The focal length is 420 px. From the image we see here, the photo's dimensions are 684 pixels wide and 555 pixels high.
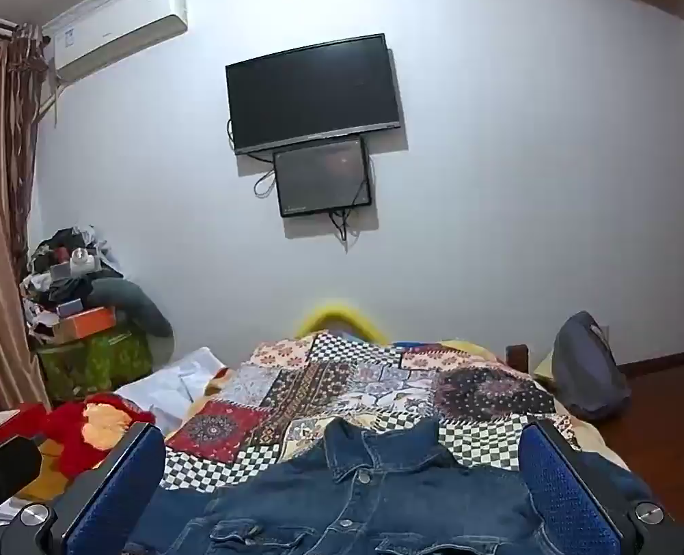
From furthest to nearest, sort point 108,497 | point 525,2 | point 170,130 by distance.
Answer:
1. point 170,130
2. point 525,2
3. point 108,497

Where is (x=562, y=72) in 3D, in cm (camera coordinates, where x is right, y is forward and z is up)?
(100.7, 157.2, 95.6)

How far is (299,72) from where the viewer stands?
169.9 centimetres

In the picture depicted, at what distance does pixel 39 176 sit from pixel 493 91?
2559mm

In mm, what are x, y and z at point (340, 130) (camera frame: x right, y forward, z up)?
(-6, 1716, 629)

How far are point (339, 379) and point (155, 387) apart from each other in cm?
62.6

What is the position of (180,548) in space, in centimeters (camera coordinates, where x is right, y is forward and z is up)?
(-21.7, 44.4, -35.8)

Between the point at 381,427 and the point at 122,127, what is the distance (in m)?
2.055

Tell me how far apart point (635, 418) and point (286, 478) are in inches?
62.24

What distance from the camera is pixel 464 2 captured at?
62.27 inches

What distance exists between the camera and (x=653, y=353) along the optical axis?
171.8 cm

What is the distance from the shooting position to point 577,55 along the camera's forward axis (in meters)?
1.542

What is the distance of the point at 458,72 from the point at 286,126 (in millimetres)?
796

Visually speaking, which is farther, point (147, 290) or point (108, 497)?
point (147, 290)

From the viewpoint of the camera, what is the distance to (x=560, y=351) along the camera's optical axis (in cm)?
166.2

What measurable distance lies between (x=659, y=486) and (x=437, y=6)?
212.9 cm

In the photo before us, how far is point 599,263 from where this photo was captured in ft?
5.572

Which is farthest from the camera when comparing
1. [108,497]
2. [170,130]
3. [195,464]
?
[170,130]

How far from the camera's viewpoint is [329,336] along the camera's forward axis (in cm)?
117.1

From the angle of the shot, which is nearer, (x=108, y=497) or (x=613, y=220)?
(x=108, y=497)

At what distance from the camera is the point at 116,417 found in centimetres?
86.6

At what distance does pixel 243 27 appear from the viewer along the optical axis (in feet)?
5.743
